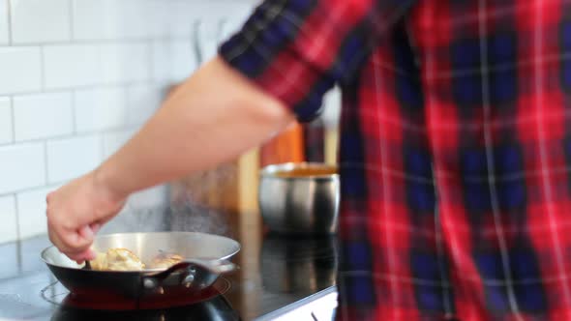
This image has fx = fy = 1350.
> Please report the distance between the lens and the frying pan seen at (148, 280). Report lengths in m.
1.91 m
